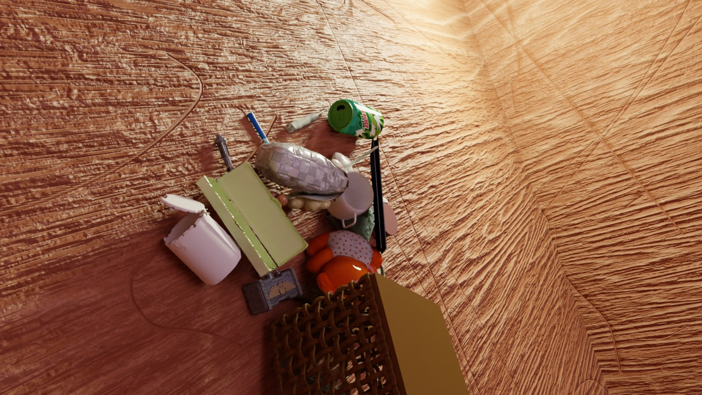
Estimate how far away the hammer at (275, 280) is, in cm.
88.9
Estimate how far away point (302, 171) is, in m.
0.919
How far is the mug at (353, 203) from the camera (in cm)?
105.7
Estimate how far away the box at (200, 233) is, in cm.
75.8
